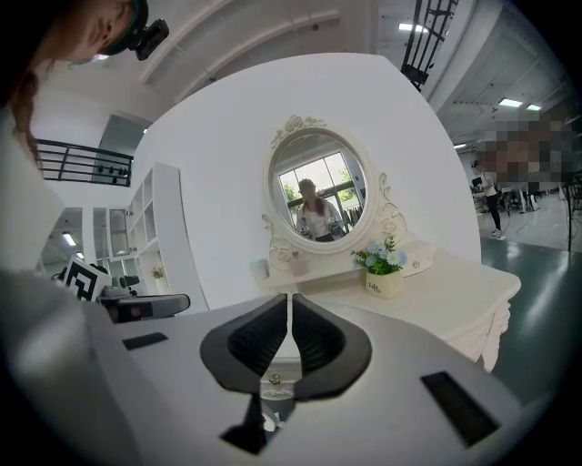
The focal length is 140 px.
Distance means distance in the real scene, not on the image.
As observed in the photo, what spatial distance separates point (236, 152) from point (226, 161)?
0.305 ft

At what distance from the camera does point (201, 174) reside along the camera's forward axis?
883 millimetres

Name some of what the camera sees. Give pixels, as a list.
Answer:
- small brass knob [275,379]

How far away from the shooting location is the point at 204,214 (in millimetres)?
887

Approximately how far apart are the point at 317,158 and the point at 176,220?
44.22 inches

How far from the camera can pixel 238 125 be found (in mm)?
743

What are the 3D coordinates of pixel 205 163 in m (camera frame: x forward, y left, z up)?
(0.865, 0.649, 0.490)

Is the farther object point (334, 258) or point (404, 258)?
point (334, 258)

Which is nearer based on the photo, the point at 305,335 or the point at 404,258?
the point at 305,335

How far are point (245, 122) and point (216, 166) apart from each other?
13.50 inches

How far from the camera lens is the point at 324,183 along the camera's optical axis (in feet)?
2.072

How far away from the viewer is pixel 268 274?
0.722 meters

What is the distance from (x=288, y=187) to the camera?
68.0cm

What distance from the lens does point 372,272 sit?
398 millimetres

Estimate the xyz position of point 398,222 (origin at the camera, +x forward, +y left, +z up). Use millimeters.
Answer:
(503, -451, 30)

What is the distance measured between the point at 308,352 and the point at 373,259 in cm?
37.2

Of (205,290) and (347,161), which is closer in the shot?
(347,161)

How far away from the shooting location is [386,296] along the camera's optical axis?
34.8cm
